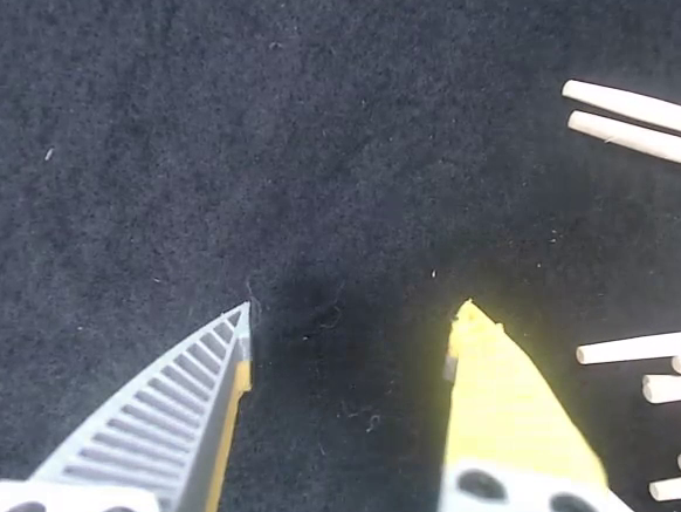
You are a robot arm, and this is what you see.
- Say how far point (261, 106) is from point (121, 415).
A. 3.0 inches
B. 7.3 inches
C. 11.5 inches
D. 4.7 inches
- A. 3.0 inches
- Judge whether point (261, 106) lies more than 3.4 inches away from the camera.
A. Yes
B. No
- A. Yes
- From this vantage point, how far off is point (148, 60)?
A. 4.8 inches
B. 2.9 inches
- A. 4.8 inches
- How far are point (143, 162) and point (148, 60) from each other?
A. 0.9 inches
B. 0.5 inches
- A. 0.9 inches
- Tell me which of point (121, 415) and point (639, 318) sits nearer to the lens.
A. point (121, 415)
B. point (639, 318)
- A. point (121, 415)
